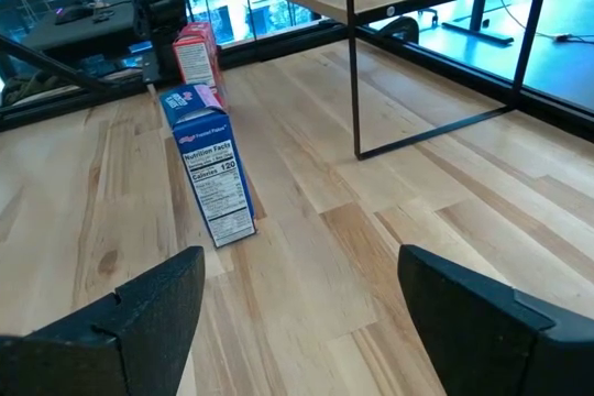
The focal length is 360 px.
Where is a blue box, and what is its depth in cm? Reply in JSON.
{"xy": [197, 117], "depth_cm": 24.8}
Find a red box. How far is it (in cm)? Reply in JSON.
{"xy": [195, 43], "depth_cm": 43.3}
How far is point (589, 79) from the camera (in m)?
2.097
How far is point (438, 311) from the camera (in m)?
0.084
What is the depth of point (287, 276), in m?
0.284
